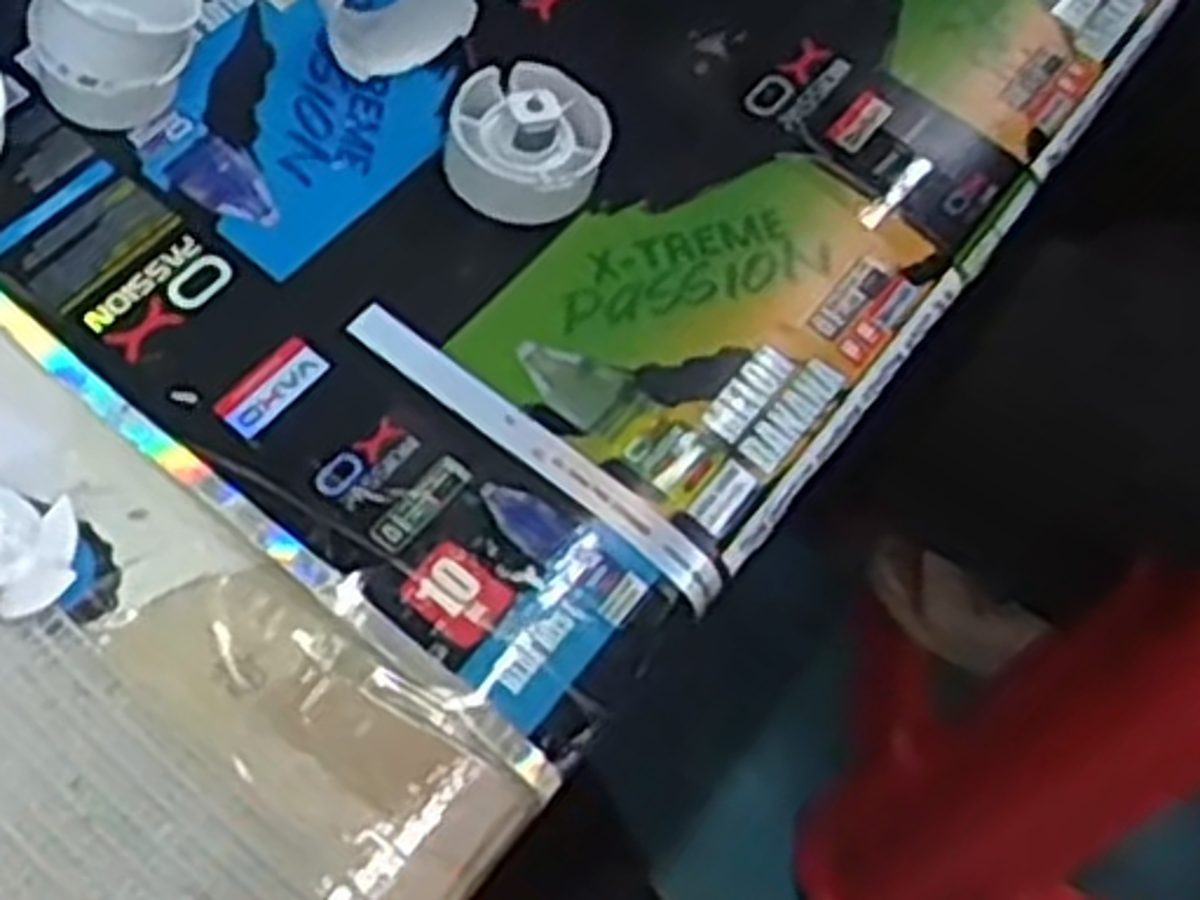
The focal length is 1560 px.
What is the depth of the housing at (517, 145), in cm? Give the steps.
Endpoints: (442, 144), (611, 144)
Real size: about 5.8 cm
Size in the image = 611 - 442 = 169 px
Depth = focal length * real size / size in the image = 1560 * 5.8 / 169 = 53.5 cm
